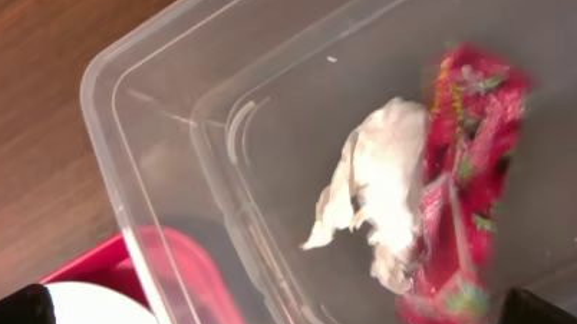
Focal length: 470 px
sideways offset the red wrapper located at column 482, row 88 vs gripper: right: 4.0 in
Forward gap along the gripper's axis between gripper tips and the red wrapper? approx. 5.8 in
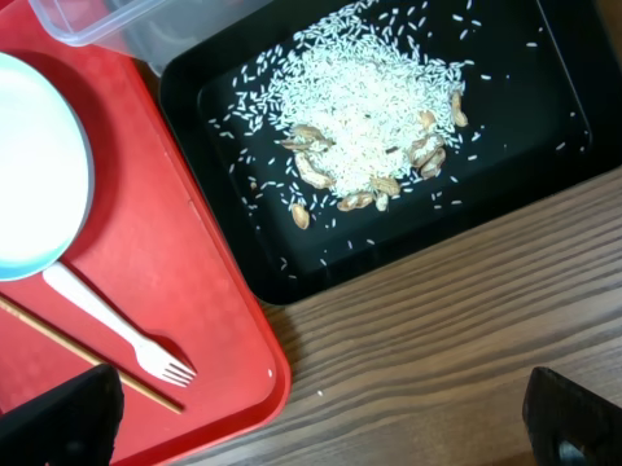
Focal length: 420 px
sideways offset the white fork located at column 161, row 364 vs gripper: left: 5.4 in
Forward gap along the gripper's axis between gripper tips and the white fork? approx. 7.9 in
